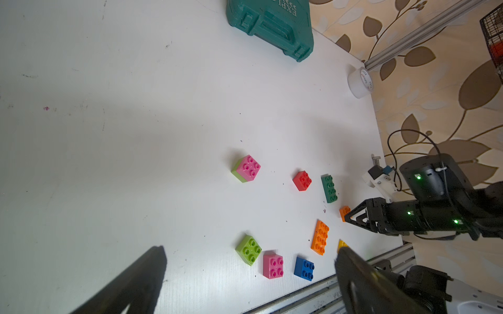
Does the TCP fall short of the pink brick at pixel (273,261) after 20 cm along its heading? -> No.
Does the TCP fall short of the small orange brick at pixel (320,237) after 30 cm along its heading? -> No.
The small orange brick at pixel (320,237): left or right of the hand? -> Right.
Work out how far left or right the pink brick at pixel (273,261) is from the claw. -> Right: 42 mm.
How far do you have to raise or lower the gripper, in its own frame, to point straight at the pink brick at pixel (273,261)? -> Down: 208 mm.
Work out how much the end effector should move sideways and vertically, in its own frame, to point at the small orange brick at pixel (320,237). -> Right: 162 mm, then down: 245 mm.
